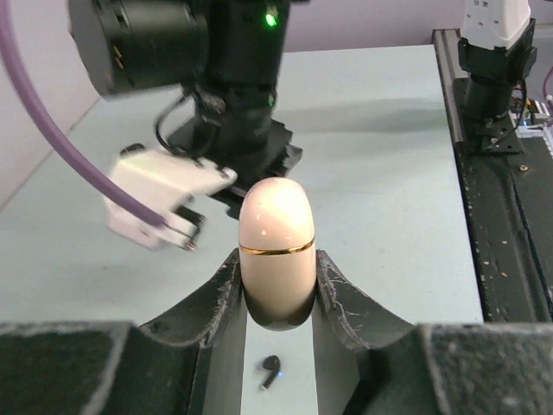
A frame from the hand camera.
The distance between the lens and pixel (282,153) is 31.3 cm.
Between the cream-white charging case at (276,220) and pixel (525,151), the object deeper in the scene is pixel (525,151).
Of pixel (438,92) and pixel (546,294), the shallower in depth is pixel (546,294).
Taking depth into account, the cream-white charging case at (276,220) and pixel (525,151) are 53.8 cm apart.
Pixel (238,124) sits 25.3 cm from the camera.
